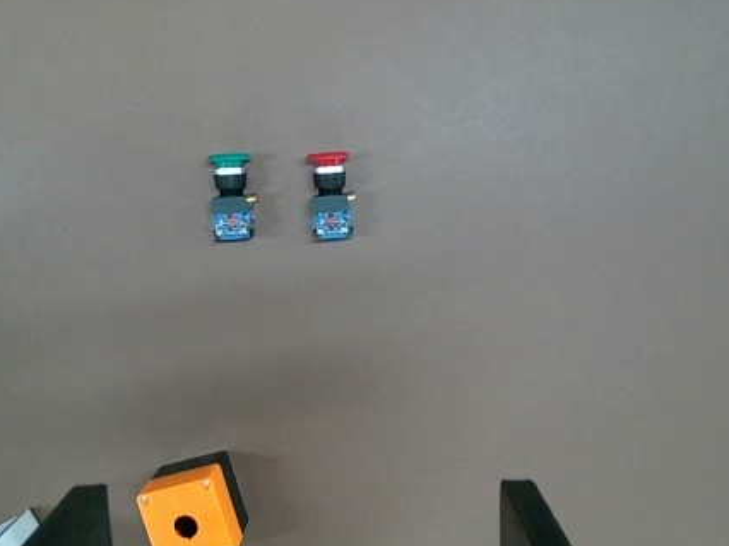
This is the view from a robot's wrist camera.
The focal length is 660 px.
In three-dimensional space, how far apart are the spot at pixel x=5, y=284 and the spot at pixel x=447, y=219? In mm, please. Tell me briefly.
roughly 427 mm

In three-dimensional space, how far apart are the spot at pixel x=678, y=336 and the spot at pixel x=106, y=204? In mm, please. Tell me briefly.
roughly 549 mm

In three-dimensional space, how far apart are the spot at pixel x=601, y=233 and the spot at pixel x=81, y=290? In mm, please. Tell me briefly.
roughly 492 mm

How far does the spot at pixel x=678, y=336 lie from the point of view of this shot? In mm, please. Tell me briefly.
It's 622 mm away.

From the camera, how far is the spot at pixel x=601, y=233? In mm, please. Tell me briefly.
About 610 mm from the camera.

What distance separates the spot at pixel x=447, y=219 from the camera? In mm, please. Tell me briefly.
611 mm.

